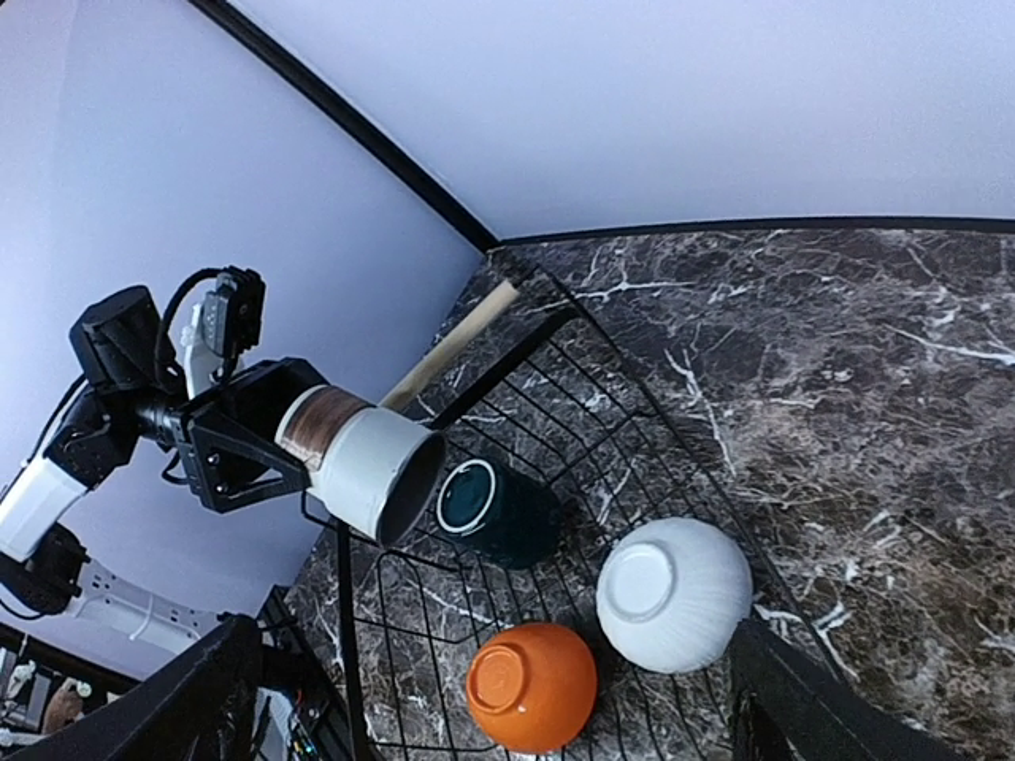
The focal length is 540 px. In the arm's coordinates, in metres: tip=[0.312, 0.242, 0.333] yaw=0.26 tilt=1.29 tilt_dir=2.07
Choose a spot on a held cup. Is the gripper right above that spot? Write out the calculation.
Held cup: pixel (365, 458)
Spot straight below the gripper: (807, 712)
Gap right in the image ≈ -0.135 m
Gap up in the image ≈ 0.136 m
Image right, in the arm's axes = (cos(yaw), sin(yaw)) = (cos(0.26), sin(0.26)) = (0.966, 0.257)
Image up, in the arm's axes = (-sin(yaw), cos(yaw)) = (-0.257, 0.966)
Move = gap right × image right + gap up × image up = -0.135 × (0.966, 0.257) + 0.136 × (-0.257, 0.966) = (-0.165, 0.097) m
Goal = tip + move = (0.312, 0.242) + (-0.165, 0.097) = (0.147, 0.339) m
Length of the move = √((-0.165)² + 0.097²) = 0.191 m
Lined up (within 0.02 m)? 0.191 ≥ 0.02, so no
